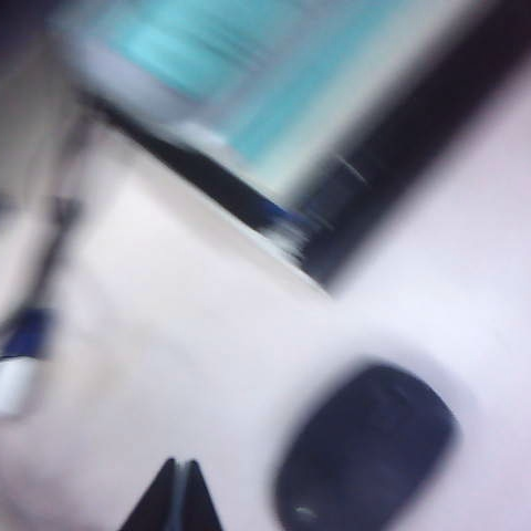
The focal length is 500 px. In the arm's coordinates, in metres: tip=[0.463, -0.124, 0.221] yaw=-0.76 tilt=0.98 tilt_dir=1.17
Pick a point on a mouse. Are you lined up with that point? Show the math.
Mouse: at (366, 449)
Going straight down, the gripper lands at: (370, 474)
Offset right in the image ≈ -0.001 m
Offset up in the image ≈ 0.010 m
Image right, in the arm's axes = (cos(yaw), sin(yaw)) = (cos(-0.76), sin(-0.76)) = (0.725, -0.689)
Image up, in the arm's axes = (-sin(yaw), cos(yaw)) = (0.689, 0.725)
Move = offset right * image right + offset up * image up = -0.001 * (0.725, -0.689) + 0.010 * (0.689, 0.725) = (0.006, 0.008) m
Target = tip + move = (0.463, -0.124) + (0.006, 0.008) = (0.469, -0.116) m
Distance to move = sqrt(0.006^2 + 0.008^2) = 0.010 m
Lined up (within 0.02 m)? 0.010 < 0.02, so yes
